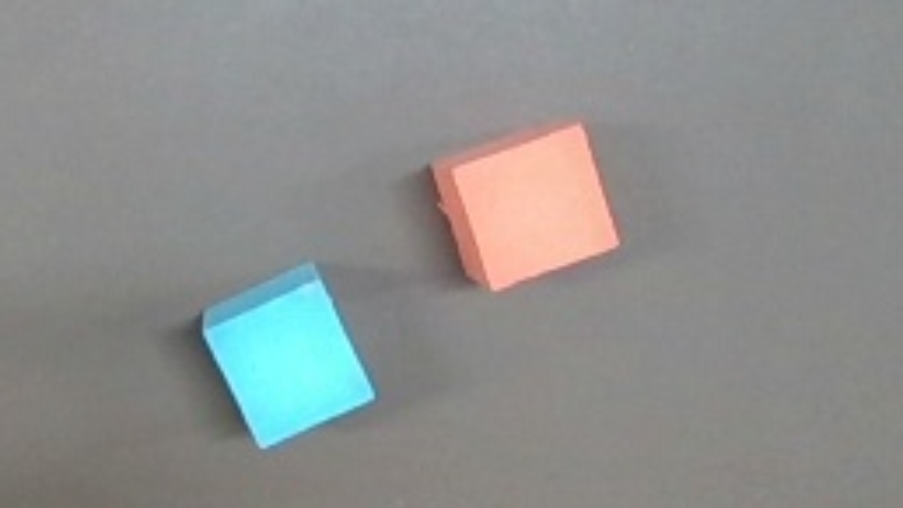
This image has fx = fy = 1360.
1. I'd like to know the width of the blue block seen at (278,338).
57mm.
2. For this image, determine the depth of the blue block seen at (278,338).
611mm.
